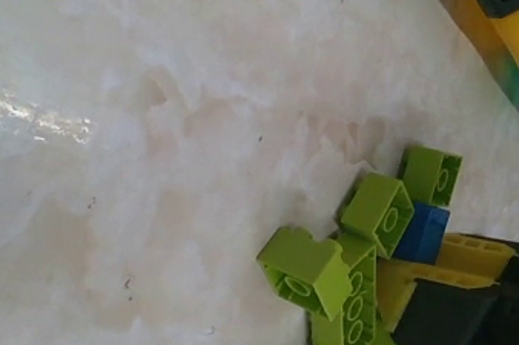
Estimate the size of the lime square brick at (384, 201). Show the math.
Actual size ≈ 3.4 cm
Edge pixels: (364, 238), (397, 180)
Size in the image = √((397 - 364)² + (238 - 180)²) = 67 px
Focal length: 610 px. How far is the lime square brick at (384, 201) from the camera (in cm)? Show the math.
Depth = focal length × actual size / size in the image = 610 × 3.4 / 67 = 31.0 cm
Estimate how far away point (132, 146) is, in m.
0.198
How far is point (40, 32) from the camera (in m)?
0.163
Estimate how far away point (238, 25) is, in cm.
22.0
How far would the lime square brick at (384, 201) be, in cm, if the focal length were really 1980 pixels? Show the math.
Depth = focal length × actual size / size in the image = 1980 × 3.4 / 67 = 100.5 cm
